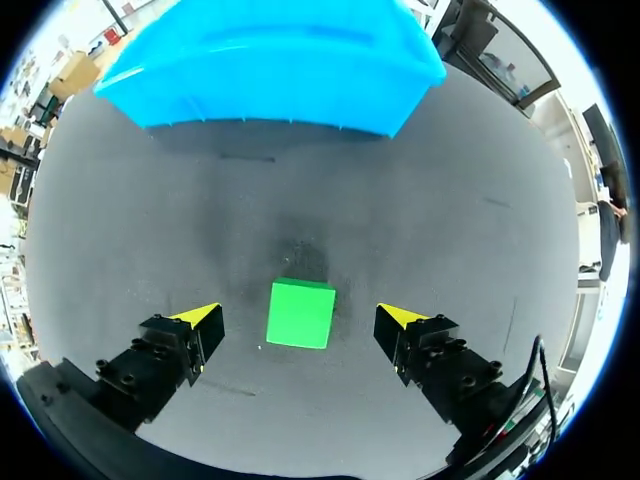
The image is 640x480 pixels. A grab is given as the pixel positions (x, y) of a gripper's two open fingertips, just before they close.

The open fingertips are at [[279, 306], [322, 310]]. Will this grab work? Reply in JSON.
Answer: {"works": false, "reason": "too_narrow"}

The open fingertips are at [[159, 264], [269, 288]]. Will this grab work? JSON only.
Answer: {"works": false, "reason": "finger_hits_object"}

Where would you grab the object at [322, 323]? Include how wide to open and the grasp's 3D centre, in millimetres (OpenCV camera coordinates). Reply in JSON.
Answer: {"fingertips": [[254, 299], [347, 311]], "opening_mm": 50, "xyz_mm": [-4, 38, 106]}

